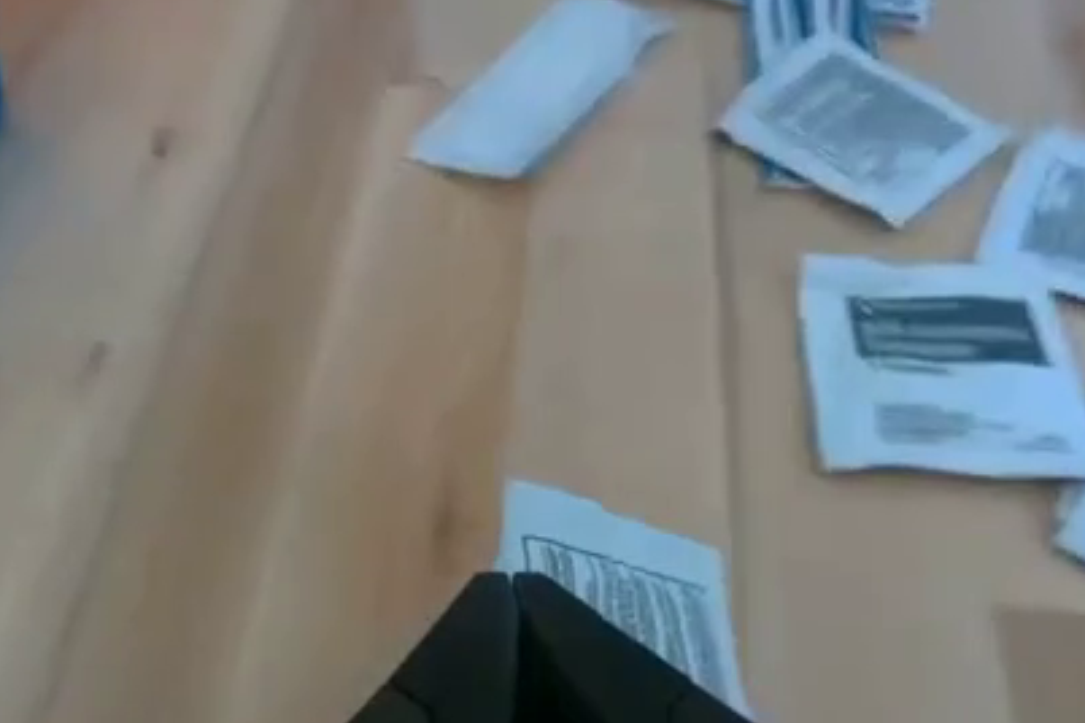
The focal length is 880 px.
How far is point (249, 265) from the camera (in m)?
0.22
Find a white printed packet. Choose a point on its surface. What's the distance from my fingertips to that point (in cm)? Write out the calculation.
Where the fingertips would meet: pixel (516, 619), depth ≈ 11.0 cm
White printed packet: pixel (835, 117), depth ≈ 22.5 cm
Forward = object depth - fingertip depth = 22.5 - 11.0 = 11.5 cm
Right of the fingertips ≈ 9.4 cm
Down from the fingertips ≈ -11.0 cm
Distance = sqrt(forward^2 + right^2 + down^2) = sqrt(11.5^2 + 9.4^2 + (-11.0)^2) = 18.5 cm
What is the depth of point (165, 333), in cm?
20.5
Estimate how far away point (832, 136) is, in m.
0.22
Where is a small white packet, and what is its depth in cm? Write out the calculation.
Position in the image: (943, 368)
Opposite edges: (808, 363), (1078, 372)
Span in the image = sqrt((1078 - 808)^2 + (372 - 363)^2) = 270 px
True span ≈ 5.3 cm
Depth = focal length * true span / span in the image = 880 * 5.3 / 270 = 17.3 cm
